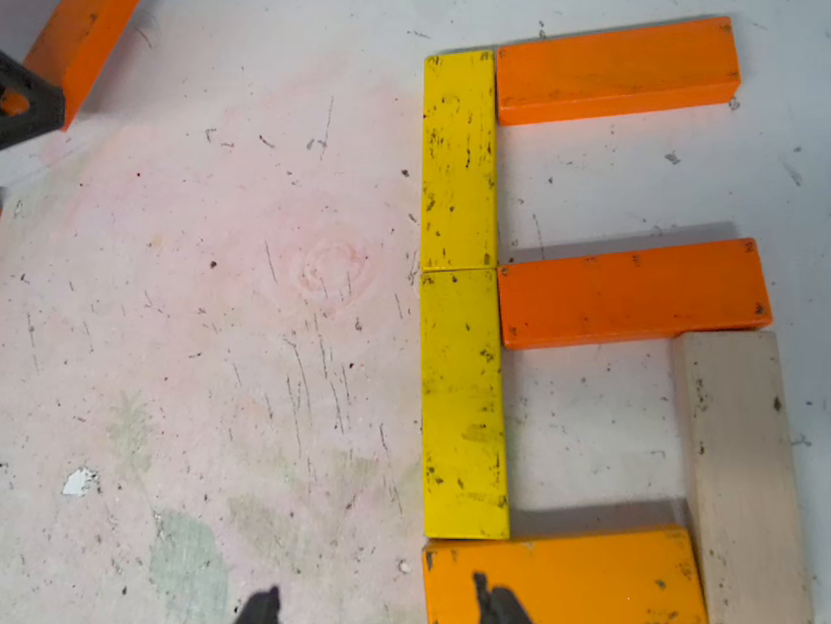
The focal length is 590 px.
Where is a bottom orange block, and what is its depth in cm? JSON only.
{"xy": [593, 585], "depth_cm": 19.1}
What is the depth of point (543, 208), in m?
0.24
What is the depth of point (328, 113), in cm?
27.7
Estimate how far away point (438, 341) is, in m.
0.22
